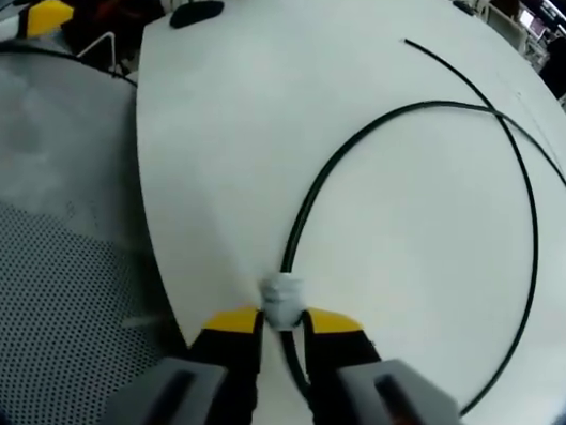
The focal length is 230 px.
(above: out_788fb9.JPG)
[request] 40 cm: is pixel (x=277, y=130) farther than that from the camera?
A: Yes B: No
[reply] B
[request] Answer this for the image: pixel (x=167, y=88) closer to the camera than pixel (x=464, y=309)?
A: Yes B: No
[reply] B
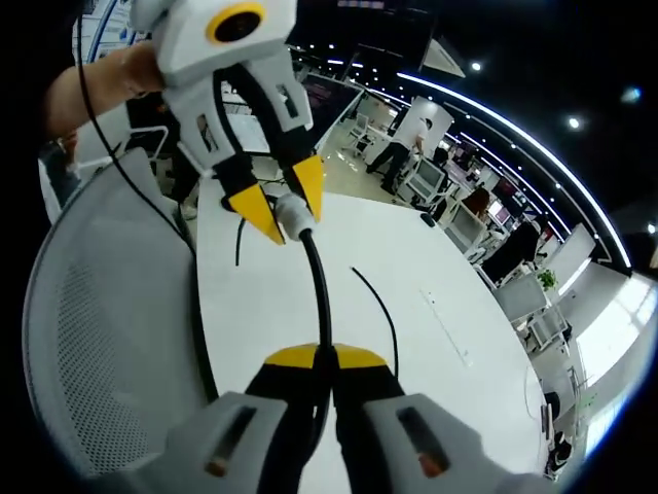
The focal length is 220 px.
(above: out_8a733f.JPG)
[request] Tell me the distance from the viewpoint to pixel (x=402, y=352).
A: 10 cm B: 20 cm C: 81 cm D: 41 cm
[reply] D
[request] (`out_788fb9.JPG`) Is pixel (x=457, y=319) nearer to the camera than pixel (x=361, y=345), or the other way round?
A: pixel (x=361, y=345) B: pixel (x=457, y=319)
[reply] A
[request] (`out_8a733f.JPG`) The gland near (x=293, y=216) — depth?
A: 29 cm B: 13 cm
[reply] B
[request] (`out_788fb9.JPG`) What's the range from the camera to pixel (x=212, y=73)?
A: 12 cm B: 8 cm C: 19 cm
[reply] C
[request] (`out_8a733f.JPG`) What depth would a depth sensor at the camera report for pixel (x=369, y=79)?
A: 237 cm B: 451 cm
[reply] B
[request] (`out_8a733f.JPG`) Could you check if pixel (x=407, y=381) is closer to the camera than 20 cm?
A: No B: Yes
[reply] A
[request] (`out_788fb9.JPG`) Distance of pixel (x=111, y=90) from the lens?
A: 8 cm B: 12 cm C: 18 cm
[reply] C
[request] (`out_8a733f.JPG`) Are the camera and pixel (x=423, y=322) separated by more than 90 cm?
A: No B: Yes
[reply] A
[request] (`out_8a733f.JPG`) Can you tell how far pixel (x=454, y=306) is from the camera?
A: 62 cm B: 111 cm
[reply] A
